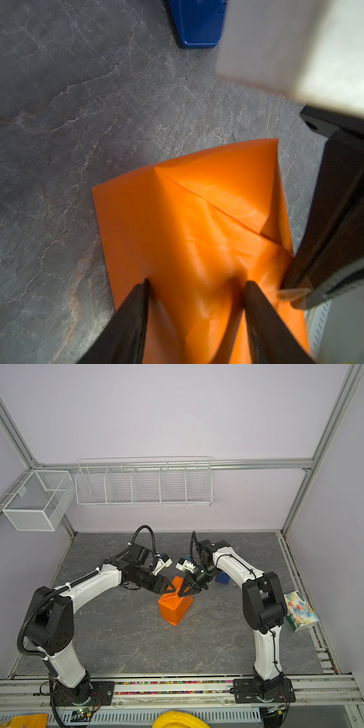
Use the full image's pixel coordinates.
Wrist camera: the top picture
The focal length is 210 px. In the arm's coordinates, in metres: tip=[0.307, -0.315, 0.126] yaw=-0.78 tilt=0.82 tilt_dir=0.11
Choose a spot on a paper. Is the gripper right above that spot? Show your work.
Paper: at (189, 221)
Spot straight below the gripper: (189, 298)
Error right in the picture ≈ -0.011 m
Error up in the picture ≈ 0.034 m
Picture right, in the arm's axes = (cos(yaw), sin(yaw)) = (cos(-0.78), sin(-0.78)) = (0.711, -0.703)
Picture up, in the arm's axes = (-sin(yaw), cos(yaw)) = (0.703, 0.711)
Move = error right × picture right + error up × picture up = -0.011 × (0.711, -0.703) + 0.034 × (0.703, 0.711) = (0.016, 0.032) m
New position = tip + move = (0.307, -0.315) + (0.016, 0.032) = (0.323, -0.283) m
Length of the move = √(0.016² + 0.032²) = 0.036 m
Lined up (within 0.02 m)? 0.036 ≥ 0.02, so no
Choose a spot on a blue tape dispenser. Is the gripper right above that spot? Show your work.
Blue tape dispenser: at (195, 22)
Spot straight below the gripper: (189, 298)
Error right in the picture ≈ 0.061 m
Error up in the picture ≈ 0.225 m
Picture right, in the arm's axes = (cos(yaw), sin(yaw)) = (cos(-0.78), sin(-0.78)) = (0.711, -0.703)
Picture up, in the arm's axes = (-sin(yaw), cos(yaw)) = (0.703, 0.711)
Move = error right × picture right + error up × picture up = 0.061 × (0.711, -0.703) + 0.225 × (0.703, 0.711) = (0.202, 0.117) m
New position = tip + move = (0.307, -0.315) + (0.202, 0.117) = (0.509, -0.198) m
Length of the move = √(0.202² + 0.117²) = 0.233 m
Lined up (within 0.02 m)? 0.233 ≥ 0.02, so no
